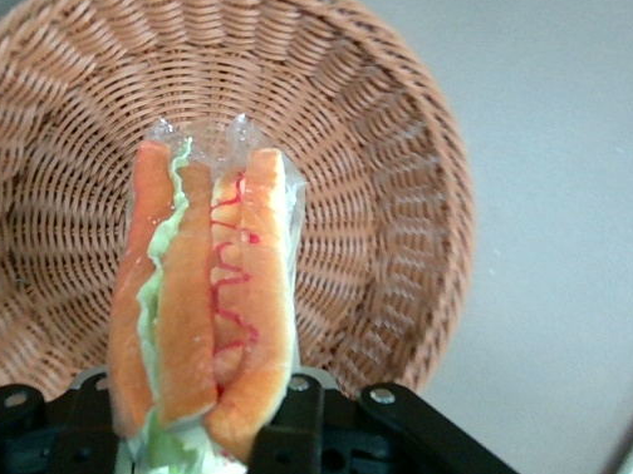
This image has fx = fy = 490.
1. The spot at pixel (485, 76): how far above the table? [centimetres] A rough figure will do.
around 0 cm
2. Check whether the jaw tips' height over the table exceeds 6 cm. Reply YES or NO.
YES
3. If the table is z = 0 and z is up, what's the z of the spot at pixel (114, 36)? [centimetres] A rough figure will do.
around 3 cm
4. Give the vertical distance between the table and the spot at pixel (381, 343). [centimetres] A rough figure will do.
around 4 cm
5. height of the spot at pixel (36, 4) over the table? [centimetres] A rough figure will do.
around 5 cm
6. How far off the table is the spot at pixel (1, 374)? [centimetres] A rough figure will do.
around 4 cm
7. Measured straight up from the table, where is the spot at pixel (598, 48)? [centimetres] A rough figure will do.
around 0 cm
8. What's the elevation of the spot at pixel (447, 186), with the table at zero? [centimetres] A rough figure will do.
around 6 cm
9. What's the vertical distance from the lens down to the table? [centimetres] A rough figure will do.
around 30 cm
